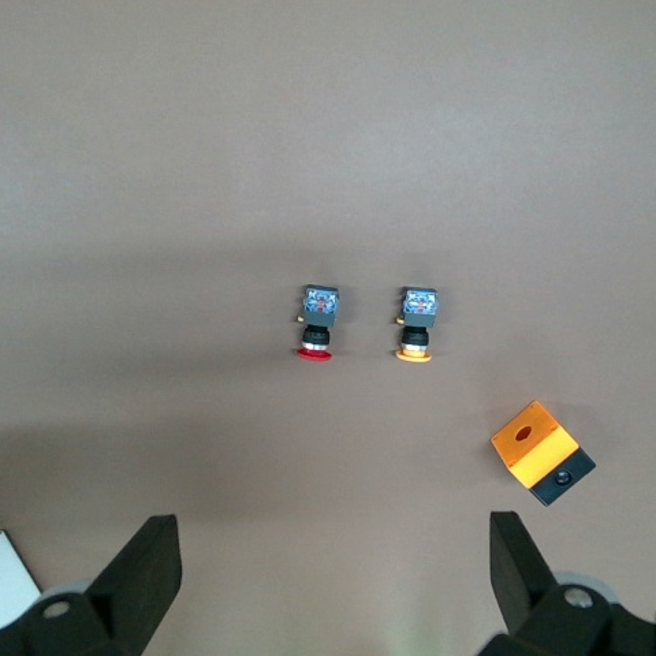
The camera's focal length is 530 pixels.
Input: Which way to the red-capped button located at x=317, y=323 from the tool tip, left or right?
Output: Left
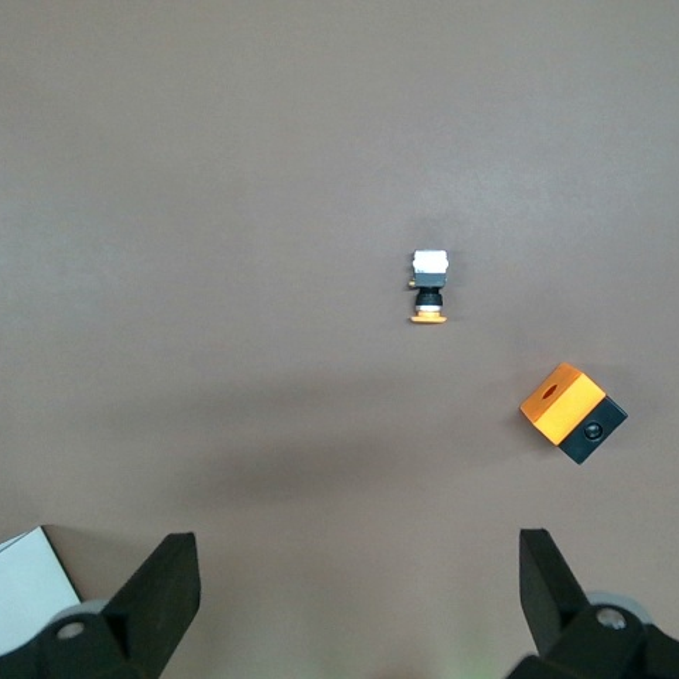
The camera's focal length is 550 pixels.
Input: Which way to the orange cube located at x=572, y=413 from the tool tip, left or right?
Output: Right
